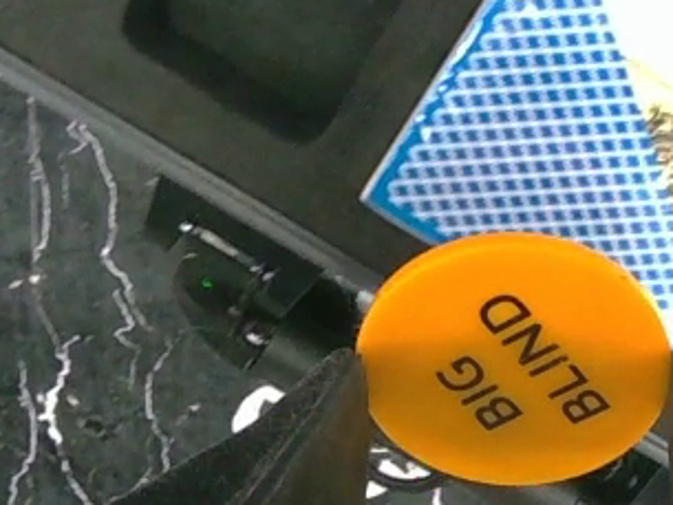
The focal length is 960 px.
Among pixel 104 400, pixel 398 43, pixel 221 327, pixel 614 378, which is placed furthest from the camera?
pixel 104 400

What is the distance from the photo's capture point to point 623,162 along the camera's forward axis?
0.537 ft

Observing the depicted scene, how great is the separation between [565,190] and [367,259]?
4.3 centimetres

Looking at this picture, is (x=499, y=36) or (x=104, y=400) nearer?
(x=499, y=36)

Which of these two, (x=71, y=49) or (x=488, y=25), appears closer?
(x=488, y=25)

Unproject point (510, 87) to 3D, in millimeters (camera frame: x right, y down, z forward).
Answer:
(30, -29, 164)

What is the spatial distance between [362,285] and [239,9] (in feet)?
0.200

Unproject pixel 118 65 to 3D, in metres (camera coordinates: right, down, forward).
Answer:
(-0.039, -0.034, 0.185)

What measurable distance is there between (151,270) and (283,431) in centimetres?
15.7

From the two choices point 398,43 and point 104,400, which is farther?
point 104,400

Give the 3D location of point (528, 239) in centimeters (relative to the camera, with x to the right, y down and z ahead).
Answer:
(2.8, -0.2, 13.9)

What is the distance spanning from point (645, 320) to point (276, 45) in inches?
3.92

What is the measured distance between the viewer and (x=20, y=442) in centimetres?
28.8

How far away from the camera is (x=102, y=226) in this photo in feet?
0.847

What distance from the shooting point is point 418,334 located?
147 millimetres

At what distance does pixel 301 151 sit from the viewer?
0.185 metres

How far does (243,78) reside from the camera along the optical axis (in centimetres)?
20.0

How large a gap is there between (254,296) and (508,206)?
69 mm

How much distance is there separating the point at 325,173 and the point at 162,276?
0.089m

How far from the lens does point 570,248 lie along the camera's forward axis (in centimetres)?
13.7

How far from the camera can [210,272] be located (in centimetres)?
21.5

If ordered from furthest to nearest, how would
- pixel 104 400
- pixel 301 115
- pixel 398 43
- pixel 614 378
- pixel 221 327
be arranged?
pixel 104 400
pixel 221 327
pixel 301 115
pixel 398 43
pixel 614 378

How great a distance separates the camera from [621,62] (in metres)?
0.158
